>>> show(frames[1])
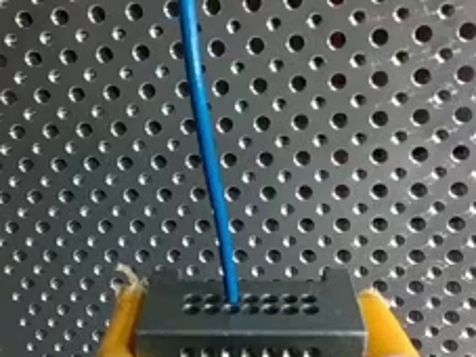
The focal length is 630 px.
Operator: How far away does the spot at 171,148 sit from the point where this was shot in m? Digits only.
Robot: 0.351
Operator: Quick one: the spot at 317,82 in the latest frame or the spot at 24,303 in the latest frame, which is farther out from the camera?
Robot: spot at 24,303 in the latest frame
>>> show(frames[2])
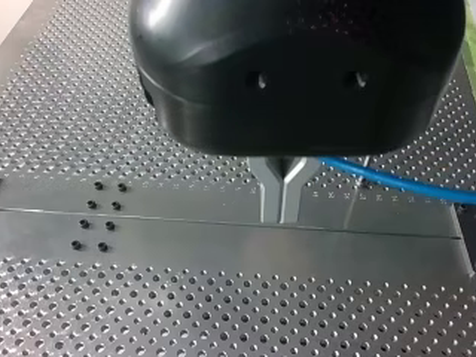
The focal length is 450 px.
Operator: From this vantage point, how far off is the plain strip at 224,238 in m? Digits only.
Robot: 0.528
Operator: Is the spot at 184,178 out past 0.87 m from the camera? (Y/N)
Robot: N
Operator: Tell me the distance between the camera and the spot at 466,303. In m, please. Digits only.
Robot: 0.473
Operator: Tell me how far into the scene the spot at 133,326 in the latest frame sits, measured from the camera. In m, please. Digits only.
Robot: 0.456
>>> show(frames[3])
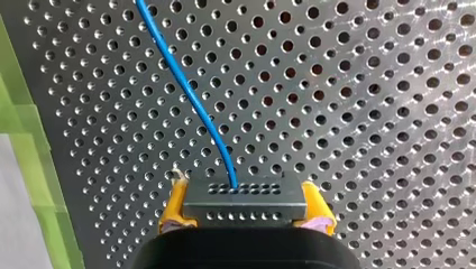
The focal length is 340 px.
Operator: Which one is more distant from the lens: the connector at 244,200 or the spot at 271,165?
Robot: spot at 271,165
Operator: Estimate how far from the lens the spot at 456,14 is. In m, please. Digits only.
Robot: 0.228
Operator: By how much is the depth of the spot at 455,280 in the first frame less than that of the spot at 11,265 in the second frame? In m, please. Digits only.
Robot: 0.152
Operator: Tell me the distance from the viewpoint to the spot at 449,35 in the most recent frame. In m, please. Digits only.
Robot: 0.234
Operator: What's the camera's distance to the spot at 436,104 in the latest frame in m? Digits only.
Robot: 0.252
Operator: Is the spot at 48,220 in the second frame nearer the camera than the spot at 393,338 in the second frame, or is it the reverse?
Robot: spot at 393,338 in the second frame
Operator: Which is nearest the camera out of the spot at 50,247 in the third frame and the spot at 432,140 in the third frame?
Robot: spot at 432,140 in the third frame
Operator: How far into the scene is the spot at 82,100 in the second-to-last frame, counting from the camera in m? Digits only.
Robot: 0.697
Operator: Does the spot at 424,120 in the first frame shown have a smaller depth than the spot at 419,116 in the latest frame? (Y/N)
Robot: N
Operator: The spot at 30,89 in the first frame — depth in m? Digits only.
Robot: 0.350
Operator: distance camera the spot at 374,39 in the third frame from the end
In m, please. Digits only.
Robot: 0.312
